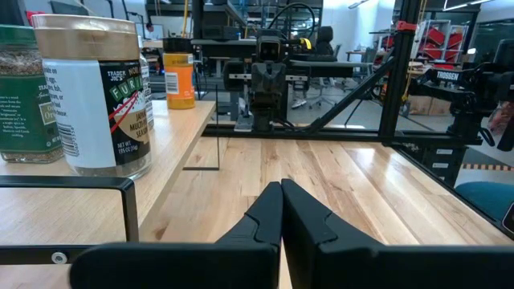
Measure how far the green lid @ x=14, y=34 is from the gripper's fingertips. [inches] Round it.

The gap from the gripper tips to the green lid @ x=14, y=34 is around 9 inches.

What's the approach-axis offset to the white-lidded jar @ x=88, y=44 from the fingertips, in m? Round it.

In the pointing direction, the distance still to close between the jaws and the white-lidded jar @ x=88, y=44 is 0.08 metres.

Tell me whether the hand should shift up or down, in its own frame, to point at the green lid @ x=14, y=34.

For pointing at the green lid @ x=14, y=34, the required vertical shift in the gripper's frame is up.

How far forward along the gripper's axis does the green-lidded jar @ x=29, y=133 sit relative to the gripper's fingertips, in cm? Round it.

Only counting the approach direction, the green-lidded jar @ x=29, y=133 is forward of the fingertip plane by 10 centimetres.

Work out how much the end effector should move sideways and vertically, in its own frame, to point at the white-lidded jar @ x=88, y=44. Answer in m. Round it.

The sideways and vertical offset from the gripper's axis to the white-lidded jar @ x=88, y=44 is 0.12 metres left and 0.06 metres up.

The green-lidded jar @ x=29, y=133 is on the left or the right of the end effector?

Aligning the TCP with the green-lidded jar @ x=29, y=133 requires a shift to the left.

